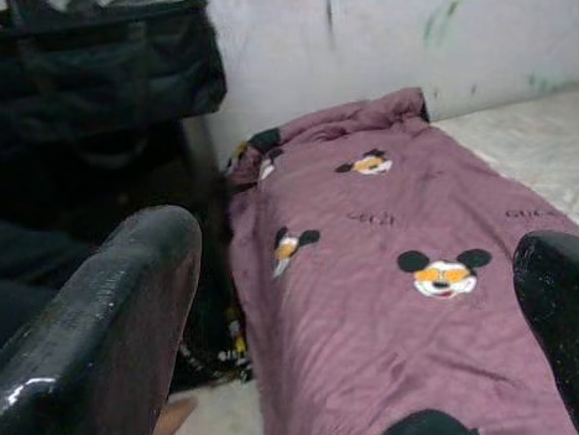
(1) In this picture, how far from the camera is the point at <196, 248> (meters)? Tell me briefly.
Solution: The depth of the point at <196, 248> is 0.10 meters.
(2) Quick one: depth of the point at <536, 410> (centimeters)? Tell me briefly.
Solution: The point at <536, 410> sits 48 centimeters from the camera.
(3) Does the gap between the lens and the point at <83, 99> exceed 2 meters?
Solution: no
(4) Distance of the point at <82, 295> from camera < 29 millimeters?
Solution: no
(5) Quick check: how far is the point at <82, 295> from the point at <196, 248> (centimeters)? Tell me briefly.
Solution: The real-world distance between the point at <82, 295> and the point at <196, 248> is approximately 4 centimeters.
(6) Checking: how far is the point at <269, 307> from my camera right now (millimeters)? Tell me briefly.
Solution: The point at <269, 307> is at a depth of 898 millimeters.
